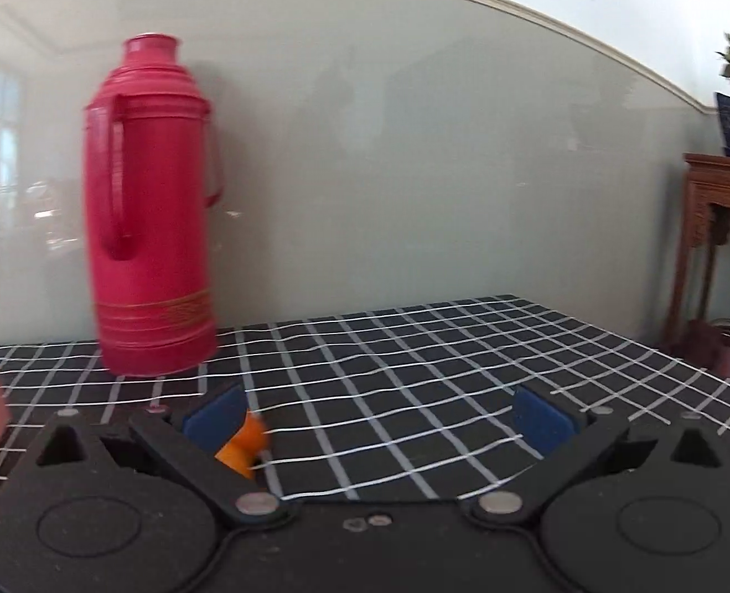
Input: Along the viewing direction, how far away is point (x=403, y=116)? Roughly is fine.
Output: Approximately 56 centimetres
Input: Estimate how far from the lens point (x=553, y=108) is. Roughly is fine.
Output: Approximately 65 centimetres
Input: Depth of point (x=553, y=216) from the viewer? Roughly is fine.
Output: Approximately 71 centimetres
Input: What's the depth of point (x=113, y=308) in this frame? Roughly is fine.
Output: Approximately 36 centimetres
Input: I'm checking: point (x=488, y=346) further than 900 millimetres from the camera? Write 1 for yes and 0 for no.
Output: 0
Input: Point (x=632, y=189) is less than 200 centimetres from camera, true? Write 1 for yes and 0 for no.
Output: 1
